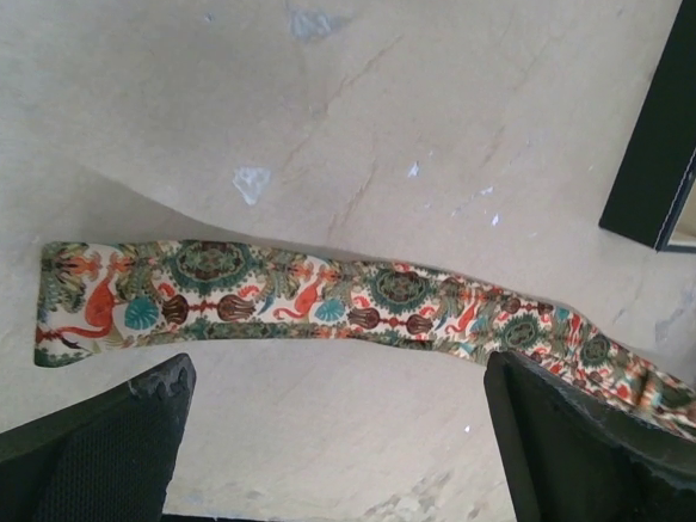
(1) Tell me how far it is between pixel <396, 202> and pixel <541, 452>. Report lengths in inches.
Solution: 6.8 inches
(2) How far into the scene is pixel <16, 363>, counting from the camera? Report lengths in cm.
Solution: 21.3 centimeters
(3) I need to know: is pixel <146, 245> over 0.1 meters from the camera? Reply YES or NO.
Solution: YES
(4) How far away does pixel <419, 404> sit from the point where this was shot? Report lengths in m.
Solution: 0.340 meters
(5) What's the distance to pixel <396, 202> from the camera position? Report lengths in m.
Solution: 0.268 meters
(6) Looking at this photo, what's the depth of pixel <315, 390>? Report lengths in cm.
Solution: 29.3 centimeters
